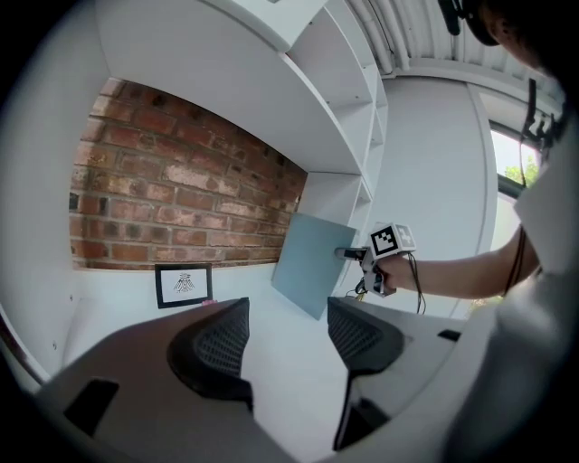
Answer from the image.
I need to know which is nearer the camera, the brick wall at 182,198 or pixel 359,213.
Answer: The brick wall at 182,198, I think.
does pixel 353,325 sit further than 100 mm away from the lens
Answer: no
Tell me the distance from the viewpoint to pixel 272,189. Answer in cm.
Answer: 55.2 cm, roughly.
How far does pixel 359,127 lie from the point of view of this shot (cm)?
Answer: I'd say 40.1 cm.
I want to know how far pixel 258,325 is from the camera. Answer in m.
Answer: Roughly 0.329 m from the viewpoint.
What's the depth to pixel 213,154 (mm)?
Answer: It's 348 mm away.
